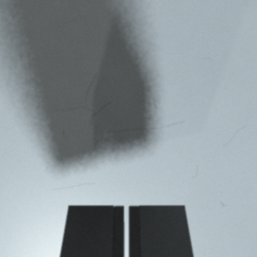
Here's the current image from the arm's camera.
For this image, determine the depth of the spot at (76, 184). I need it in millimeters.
149 mm
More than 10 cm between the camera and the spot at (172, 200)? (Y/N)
Y
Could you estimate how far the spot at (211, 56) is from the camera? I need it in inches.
5.6 in
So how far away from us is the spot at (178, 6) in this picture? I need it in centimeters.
13.6 cm
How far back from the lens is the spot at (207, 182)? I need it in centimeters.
15.7 cm
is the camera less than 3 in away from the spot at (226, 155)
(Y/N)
N
